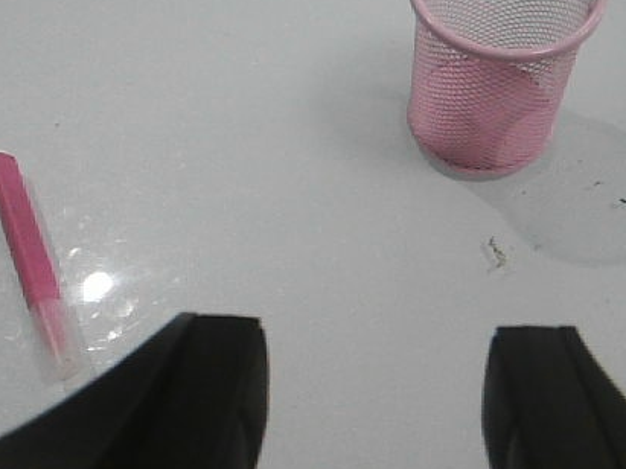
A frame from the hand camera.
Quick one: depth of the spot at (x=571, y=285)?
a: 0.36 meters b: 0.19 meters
a: 0.36 meters

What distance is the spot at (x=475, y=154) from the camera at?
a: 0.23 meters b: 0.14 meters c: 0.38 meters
c: 0.38 meters

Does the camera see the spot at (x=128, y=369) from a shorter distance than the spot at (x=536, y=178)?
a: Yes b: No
a: Yes

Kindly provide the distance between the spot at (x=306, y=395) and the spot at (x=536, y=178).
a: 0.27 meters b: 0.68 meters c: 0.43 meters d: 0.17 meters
d: 0.17 meters

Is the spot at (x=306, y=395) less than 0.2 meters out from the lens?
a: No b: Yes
a: No

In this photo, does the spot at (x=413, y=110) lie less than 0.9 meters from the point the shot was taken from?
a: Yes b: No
a: Yes

